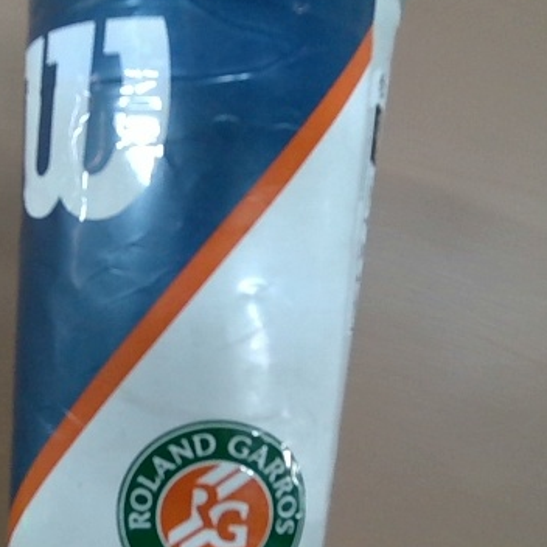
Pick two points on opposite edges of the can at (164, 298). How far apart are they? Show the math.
Real size ≈ 5.7 cm
Opposite edges: (20, 293), (354, 305)
Apparent size = √((354 − 20)² + (305 − 293)²) = 334 px
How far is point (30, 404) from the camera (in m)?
0.101
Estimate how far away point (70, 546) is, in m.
0.097
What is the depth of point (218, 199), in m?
0.090
